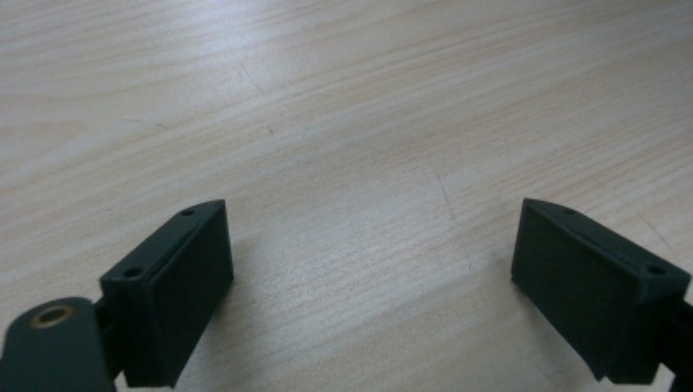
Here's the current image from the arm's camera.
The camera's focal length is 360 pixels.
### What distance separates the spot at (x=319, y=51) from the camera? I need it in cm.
about 15 centimetres

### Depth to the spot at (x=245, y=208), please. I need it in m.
about 0.11 metres

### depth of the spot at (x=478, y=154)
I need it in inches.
about 5 inches

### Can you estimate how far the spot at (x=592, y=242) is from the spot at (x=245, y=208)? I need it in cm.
about 9 centimetres

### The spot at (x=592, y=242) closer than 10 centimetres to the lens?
yes

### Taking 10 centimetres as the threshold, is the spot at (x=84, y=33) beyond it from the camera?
yes

